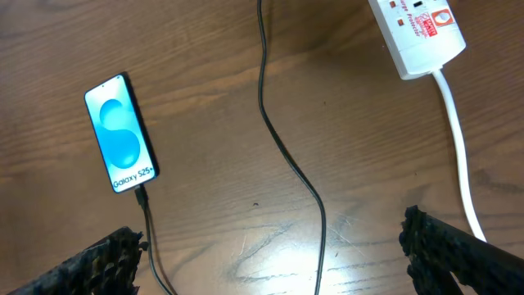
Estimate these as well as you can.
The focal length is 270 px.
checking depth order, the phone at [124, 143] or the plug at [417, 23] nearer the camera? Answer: The plug.
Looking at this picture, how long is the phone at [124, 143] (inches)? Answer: 6.0 in.
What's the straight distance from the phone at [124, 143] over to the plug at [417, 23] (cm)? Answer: 38.4 cm.
